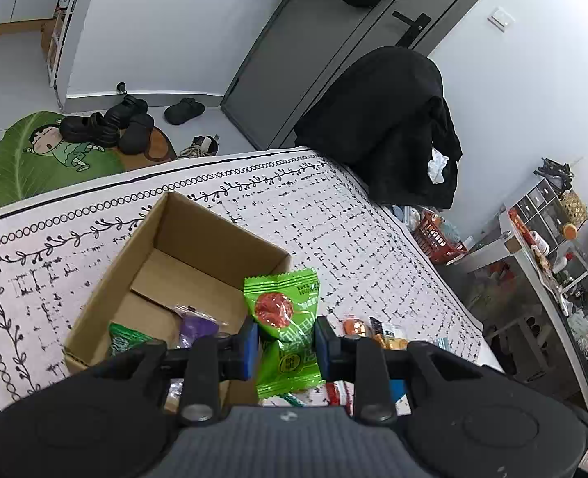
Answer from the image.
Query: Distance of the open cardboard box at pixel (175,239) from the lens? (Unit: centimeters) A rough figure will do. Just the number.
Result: 32
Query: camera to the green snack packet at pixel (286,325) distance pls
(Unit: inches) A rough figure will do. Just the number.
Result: 5
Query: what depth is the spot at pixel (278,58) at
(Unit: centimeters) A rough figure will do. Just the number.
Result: 128
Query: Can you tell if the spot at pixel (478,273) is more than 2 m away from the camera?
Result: No
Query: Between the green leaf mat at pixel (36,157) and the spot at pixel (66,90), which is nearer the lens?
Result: green leaf mat at pixel (36,157)
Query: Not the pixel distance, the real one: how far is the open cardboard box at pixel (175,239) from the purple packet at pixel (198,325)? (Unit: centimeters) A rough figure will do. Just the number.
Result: 10
